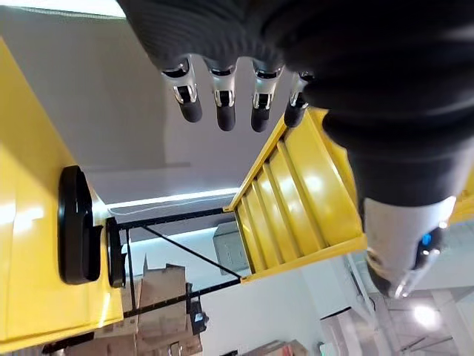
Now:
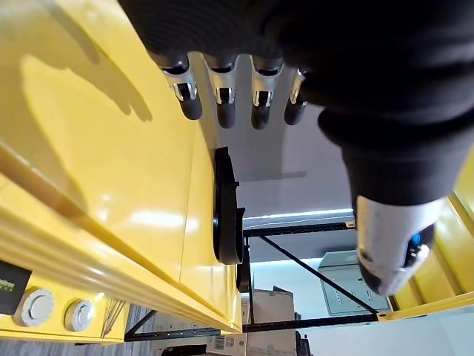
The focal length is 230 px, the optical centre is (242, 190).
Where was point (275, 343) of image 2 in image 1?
[166, 313]
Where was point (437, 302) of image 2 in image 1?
[271, 270]
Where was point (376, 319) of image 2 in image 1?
[239, 282]
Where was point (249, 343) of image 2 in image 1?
[141, 320]
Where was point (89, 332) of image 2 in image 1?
out of view
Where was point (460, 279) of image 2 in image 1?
[282, 255]
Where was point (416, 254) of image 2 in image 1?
on the gripper
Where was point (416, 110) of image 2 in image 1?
on the gripper
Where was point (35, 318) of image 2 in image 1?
out of view
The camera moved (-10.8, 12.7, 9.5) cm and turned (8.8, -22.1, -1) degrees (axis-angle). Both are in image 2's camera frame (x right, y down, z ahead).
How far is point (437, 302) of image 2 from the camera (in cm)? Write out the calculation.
Same point in image 1: (271, 270)
Lens distortion: small
Corrected for the turn = (271, 270) rotated by (-8.8, 22.1, 1) degrees = (376, 329)
Shift in x = 376 − 437 = -61 px
Pixels from centre = 376 − 242 = 134 px
Depth = (focal length × move right − pixels from centre × move ahead) ÷ shift = (230 × (-10.8) − 134 × 9.5) ÷ (-61) = (-2484 − 1273) ÷ (-61) = -3757 ÷ (-61) = 61.6 cm
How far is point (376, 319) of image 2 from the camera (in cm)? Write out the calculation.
Same point in image 1: (239, 282)
Lens distortion: small
Corrected for the turn = (239, 282) rotated by (-8.8, 22.1, 1) degrees = (334, 336)
Shift in x = 334 − 376 = -42 px
Pixels from centre = 334 − 242 = 92 px
Depth = (focal length × move right − pixels from centre × move ahead) ÷ shift = (230 × (-10.8) − 92 × 9.5) ÷ (-42) = (-2484 − 874) ÷ (-42) = -3358 ÷ (-42) = 80.0 cm
